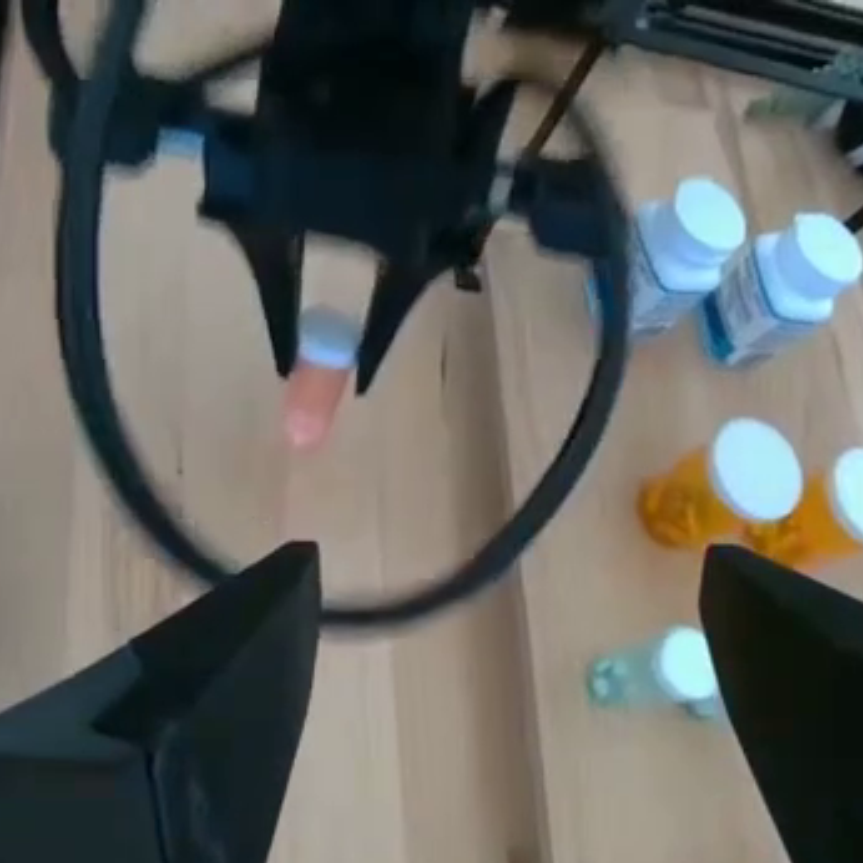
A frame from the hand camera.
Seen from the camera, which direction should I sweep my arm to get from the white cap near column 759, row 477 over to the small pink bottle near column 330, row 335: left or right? left
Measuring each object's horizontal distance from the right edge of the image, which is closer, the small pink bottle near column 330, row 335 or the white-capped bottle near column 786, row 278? the white-capped bottle
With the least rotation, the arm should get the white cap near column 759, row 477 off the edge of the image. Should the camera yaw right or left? left
